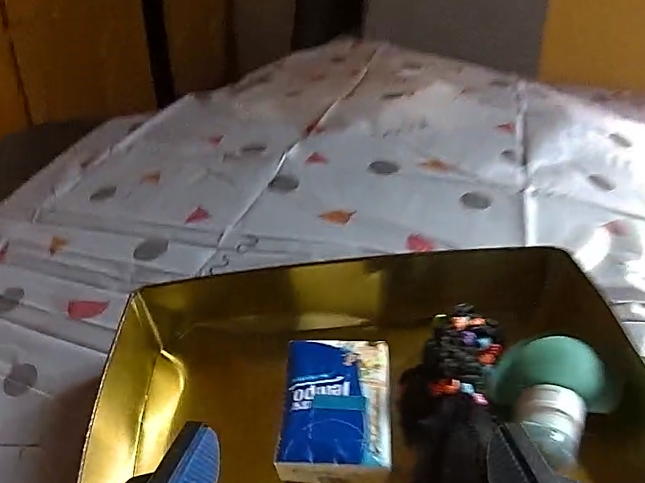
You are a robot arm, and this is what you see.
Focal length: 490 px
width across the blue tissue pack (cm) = 5.1
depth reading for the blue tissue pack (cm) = 22.2
